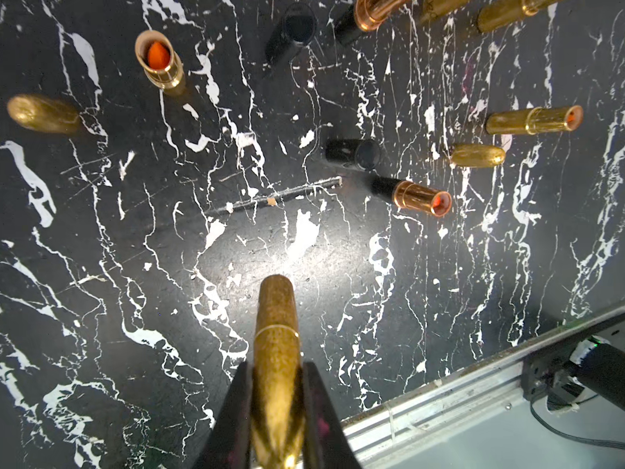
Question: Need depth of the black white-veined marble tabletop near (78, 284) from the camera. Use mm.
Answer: 173 mm.

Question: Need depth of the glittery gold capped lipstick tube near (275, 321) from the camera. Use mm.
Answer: 109 mm.

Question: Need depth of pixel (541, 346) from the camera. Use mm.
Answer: 382 mm.

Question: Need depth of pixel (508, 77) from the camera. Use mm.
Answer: 248 mm.

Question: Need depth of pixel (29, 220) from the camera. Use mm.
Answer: 152 mm.

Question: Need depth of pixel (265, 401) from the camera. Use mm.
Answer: 80 mm.

